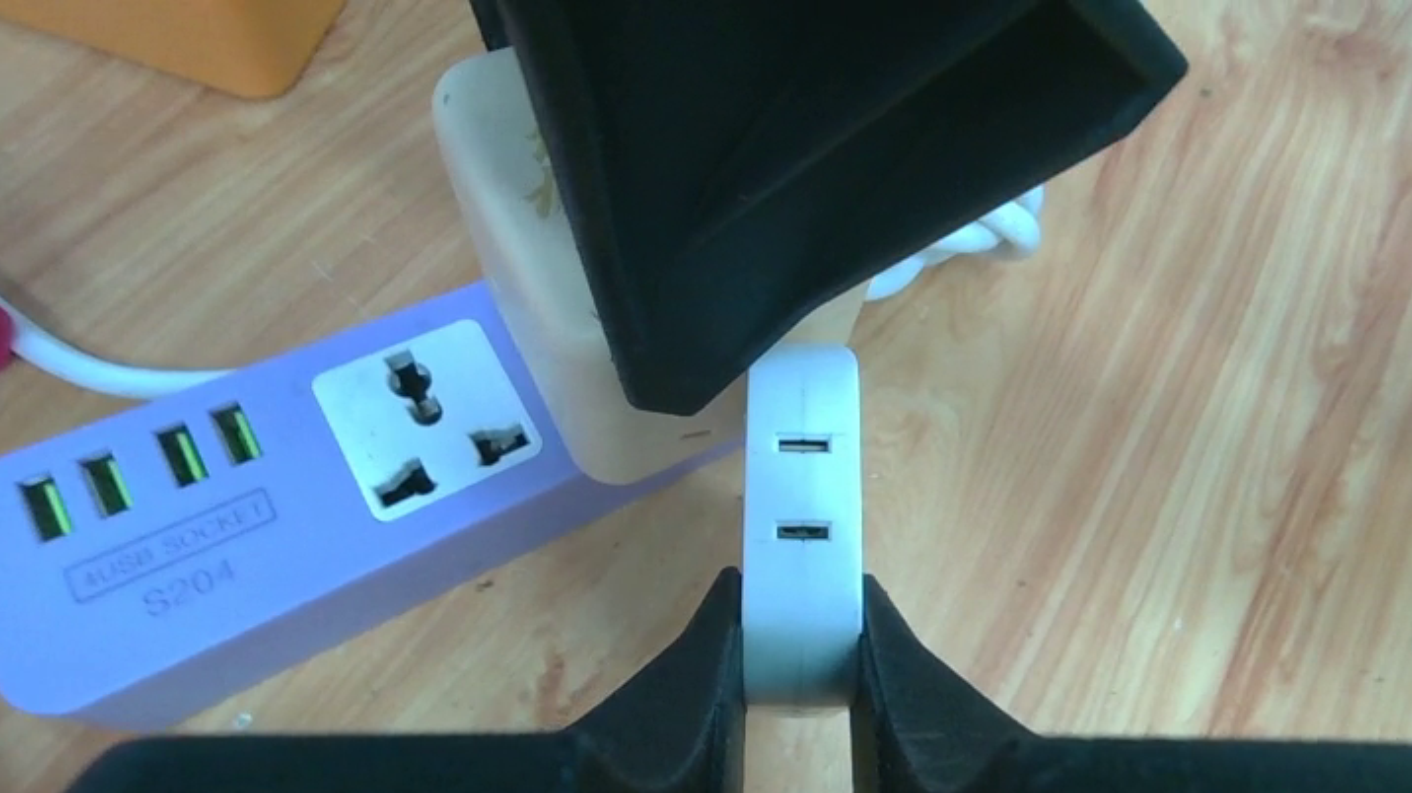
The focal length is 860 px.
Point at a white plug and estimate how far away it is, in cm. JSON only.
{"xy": [805, 573], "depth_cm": 11.6}
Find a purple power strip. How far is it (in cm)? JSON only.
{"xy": [142, 612], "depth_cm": 14.5}
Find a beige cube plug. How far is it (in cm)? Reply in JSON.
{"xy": [626, 442], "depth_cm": 14.3}
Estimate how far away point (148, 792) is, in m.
0.033
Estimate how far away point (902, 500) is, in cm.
21.6
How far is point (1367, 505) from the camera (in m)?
0.248
